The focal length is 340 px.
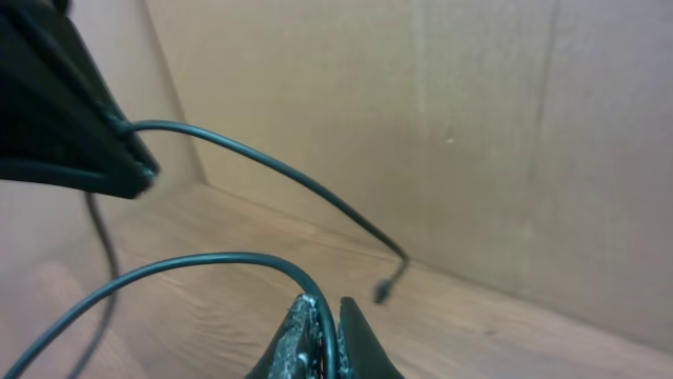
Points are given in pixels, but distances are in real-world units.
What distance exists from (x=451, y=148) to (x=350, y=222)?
0.847ft

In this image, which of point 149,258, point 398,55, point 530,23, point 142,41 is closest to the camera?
point 530,23

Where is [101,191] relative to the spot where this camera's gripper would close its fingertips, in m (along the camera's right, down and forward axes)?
(-0.098, -0.034, 0.049)

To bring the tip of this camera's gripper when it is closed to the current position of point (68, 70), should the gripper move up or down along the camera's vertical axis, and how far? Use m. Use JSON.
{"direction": "up", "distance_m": 0.083}

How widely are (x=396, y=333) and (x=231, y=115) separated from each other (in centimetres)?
54.3

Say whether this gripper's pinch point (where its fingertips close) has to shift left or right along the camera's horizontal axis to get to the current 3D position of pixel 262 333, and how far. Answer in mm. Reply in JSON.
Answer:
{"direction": "left", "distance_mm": 104}

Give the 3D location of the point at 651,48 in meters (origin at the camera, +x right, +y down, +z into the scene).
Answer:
(0.263, -0.115, 0.281)

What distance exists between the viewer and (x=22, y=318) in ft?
2.037

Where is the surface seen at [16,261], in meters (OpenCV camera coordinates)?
(-0.696, 0.161, 0.742)

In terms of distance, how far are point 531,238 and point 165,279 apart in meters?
0.620

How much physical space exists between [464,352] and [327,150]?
1.186 feet

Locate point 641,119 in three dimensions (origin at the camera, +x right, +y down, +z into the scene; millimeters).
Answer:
(278, -62, 304)

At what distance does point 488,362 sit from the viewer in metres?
0.403

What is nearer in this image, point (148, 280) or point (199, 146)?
point (148, 280)

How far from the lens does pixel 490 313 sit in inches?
18.19

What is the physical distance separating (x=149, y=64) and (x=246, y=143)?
1.195 feet

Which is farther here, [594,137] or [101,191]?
[594,137]

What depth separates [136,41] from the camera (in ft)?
2.695

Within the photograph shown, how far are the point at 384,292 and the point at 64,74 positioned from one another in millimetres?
481

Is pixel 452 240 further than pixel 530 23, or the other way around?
pixel 452 240

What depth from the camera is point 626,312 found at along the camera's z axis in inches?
15.30

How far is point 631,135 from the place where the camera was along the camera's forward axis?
31.4cm

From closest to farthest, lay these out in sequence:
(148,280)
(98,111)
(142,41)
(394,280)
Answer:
(98,111), (394,280), (148,280), (142,41)

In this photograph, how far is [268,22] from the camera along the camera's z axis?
1.797 feet

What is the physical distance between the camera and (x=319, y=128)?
58.0 centimetres

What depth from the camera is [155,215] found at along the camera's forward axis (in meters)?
0.889

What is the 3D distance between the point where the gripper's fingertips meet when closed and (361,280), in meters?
0.481
